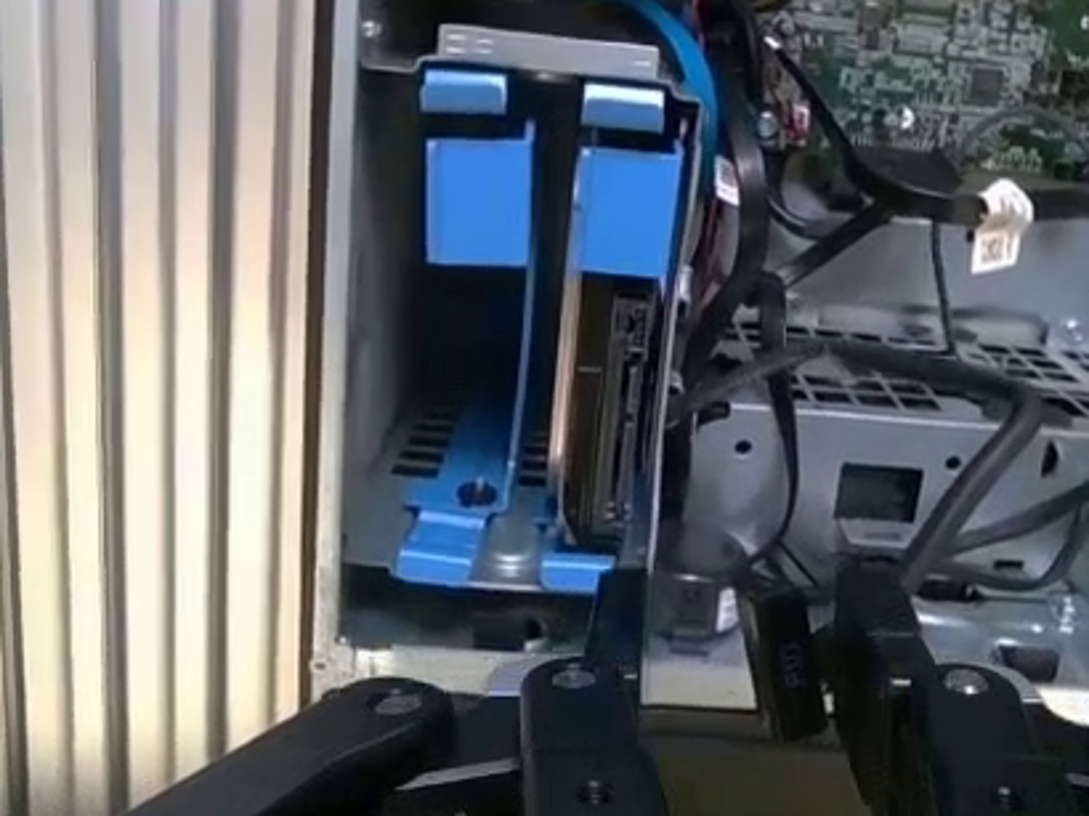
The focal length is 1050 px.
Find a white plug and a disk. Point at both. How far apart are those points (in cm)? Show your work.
White plug: pixel (997, 208), depth ≈ 23.9 cm
Disk: pixel (598, 408), depth ≈ 23.2 cm
Offset in the image plane ≈ 10.1 cm
Depth offset = 23.9 − 23.2 = 0.7 cm
Distance = √(offset in the image plane² + depth offset²) = √(10.1² + 0.7²) = 10.1 cm
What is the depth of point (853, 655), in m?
0.134
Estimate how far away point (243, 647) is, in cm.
40.7
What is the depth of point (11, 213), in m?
0.362
